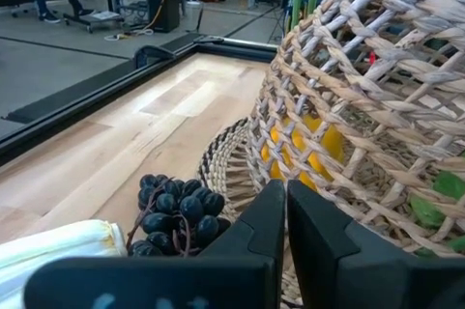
In the wrist camera view, aligning the jaws with the dark grapes at column 170, row 210 takes a move of six centimetres left and four centimetres down.
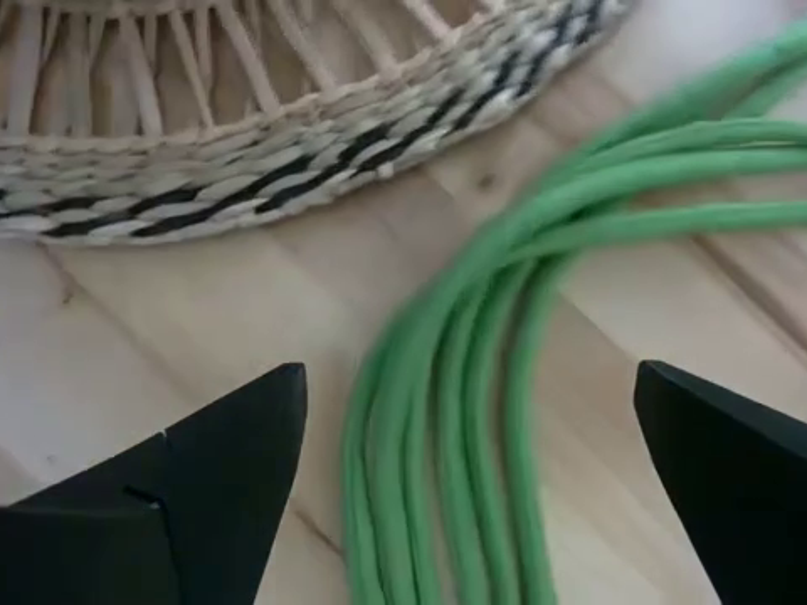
In the wrist camera view, aligning the jaws with the basket at column 237, row 118 takes a move of seven centimetres left and five centimetres up.
